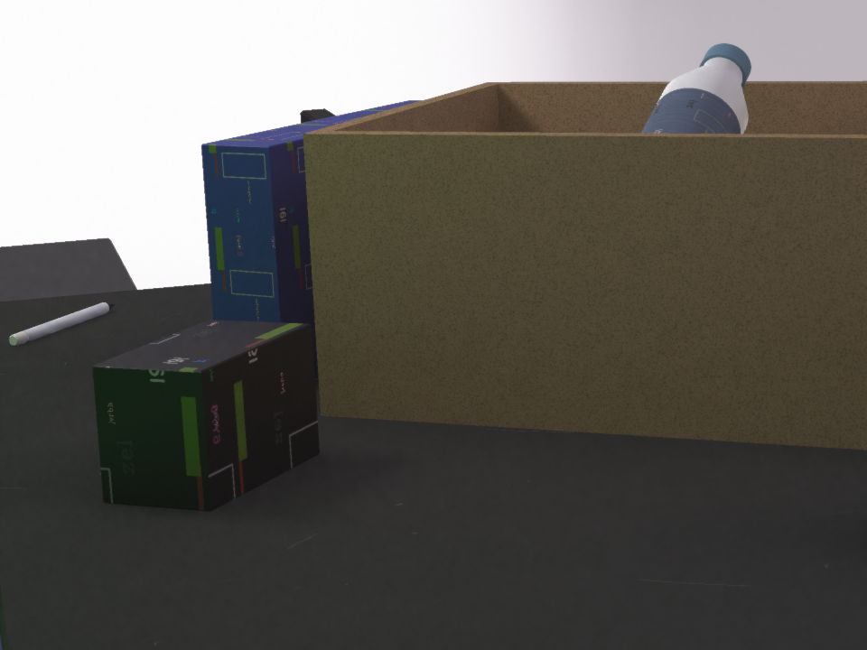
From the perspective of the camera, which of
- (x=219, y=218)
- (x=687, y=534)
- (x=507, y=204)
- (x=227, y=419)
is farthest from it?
(x=219, y=218)

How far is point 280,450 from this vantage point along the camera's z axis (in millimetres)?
1380

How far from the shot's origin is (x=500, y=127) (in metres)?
1.698

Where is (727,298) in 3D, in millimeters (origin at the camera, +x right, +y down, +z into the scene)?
(161, -15, 1386)

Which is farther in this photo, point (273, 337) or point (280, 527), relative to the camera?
point (273, 337)

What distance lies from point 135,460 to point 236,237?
0.929ft

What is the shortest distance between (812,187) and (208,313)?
2.043ft

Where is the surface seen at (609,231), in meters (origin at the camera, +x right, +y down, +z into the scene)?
(0.098, -0.052, 1.408)

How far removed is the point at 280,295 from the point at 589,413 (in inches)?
9.36

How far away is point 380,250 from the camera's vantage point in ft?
4.836

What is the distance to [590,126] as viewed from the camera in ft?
5.476

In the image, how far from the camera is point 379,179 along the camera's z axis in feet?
4.806

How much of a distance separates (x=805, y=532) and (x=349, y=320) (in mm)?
369

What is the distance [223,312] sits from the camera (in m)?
1.598

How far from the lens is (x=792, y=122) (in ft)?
5.275

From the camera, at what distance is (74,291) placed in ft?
10.593

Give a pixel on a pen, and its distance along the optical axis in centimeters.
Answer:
(60, 324), 181.2 centimeters

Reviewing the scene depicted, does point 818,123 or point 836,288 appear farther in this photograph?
point 818,123
